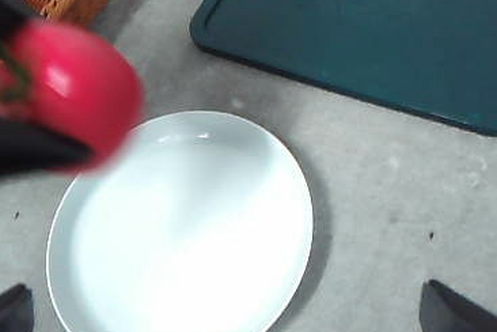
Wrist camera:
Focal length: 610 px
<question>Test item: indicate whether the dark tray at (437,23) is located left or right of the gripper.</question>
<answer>right</answer>
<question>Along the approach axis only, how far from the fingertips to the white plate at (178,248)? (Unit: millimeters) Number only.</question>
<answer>258</answer>
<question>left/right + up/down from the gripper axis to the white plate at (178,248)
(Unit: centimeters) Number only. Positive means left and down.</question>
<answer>+3.3, +13.6</answer>
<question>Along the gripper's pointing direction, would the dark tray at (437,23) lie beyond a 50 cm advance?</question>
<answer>No.</answer>
